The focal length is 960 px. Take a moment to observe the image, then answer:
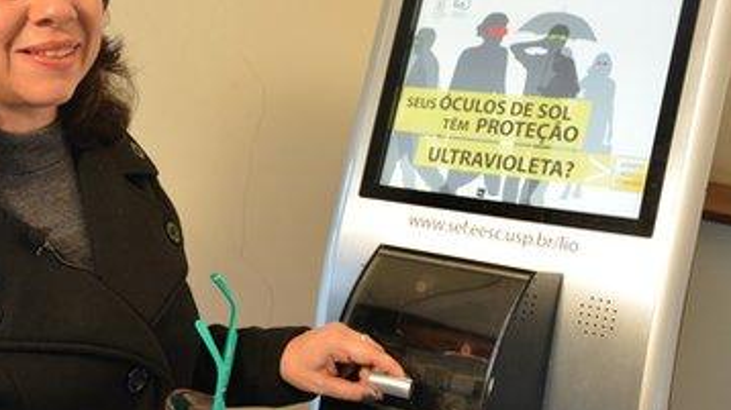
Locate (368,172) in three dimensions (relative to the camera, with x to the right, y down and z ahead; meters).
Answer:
(0.00, -0.05, 1.38)

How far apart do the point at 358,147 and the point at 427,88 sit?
133 millimetres

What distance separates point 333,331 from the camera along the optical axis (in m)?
1.23

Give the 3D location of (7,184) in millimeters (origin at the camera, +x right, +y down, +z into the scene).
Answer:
(-389, -22, 1019)

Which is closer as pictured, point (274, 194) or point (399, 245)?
point (399, 245)

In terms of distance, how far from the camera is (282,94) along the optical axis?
6.46 feet

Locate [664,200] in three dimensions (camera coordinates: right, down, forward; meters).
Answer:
(0.35, -0.01, 1.15)

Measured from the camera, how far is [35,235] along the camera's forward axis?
98cm

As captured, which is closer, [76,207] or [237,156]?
[76,207]

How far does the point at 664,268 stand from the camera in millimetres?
1142

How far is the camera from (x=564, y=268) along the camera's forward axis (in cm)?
120

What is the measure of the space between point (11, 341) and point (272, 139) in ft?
3.61

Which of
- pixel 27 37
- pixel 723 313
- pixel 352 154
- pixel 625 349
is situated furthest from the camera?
pixel 723 313

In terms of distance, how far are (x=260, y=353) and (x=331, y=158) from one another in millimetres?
879

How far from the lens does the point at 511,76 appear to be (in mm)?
1281

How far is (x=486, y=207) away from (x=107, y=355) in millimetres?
532

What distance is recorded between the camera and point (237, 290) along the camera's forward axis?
6.58 ft

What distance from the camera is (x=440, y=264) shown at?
127cm

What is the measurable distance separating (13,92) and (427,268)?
0.58 m

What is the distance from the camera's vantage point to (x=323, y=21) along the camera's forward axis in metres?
1.98

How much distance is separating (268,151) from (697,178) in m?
1.02

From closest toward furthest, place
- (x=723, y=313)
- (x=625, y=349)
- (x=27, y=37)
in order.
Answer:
(x=27, y=37) → (x=625, y=349) → (x=723, y=313)
